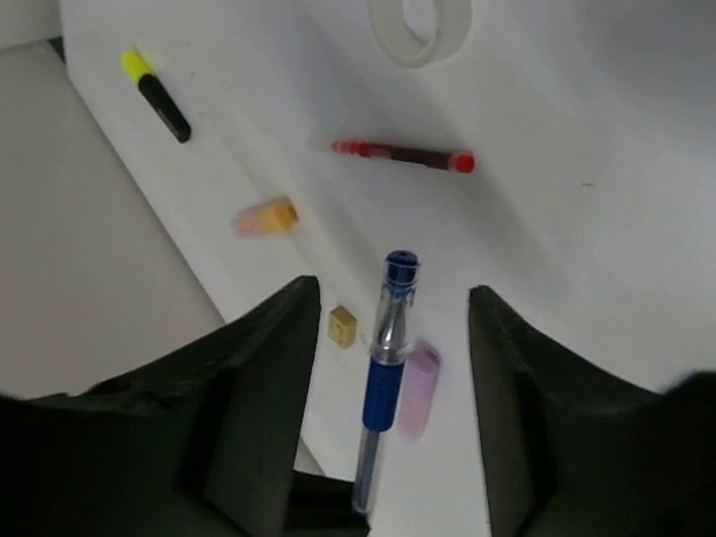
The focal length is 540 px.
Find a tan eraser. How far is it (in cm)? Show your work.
Location: (342, 324)
Edge pixels: (340, 346), (344, 306)
Size in the image = sqrt((344 - 340)^2 + (346 - 306)^2) = 40 px
True size ≈ 3.6 cm
Depth = focal length * true size / size in the image = 540 * 3.6 / 40 = 48.6 cm
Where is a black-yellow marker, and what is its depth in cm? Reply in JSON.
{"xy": [155, 99], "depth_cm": 52.6}
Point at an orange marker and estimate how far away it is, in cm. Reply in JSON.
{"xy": [267, 217], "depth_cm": 45.6}
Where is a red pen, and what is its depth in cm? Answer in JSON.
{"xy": [403, 155], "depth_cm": 31.1}
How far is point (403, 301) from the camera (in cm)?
14.0
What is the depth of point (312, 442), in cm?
67.0
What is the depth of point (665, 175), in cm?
21.6
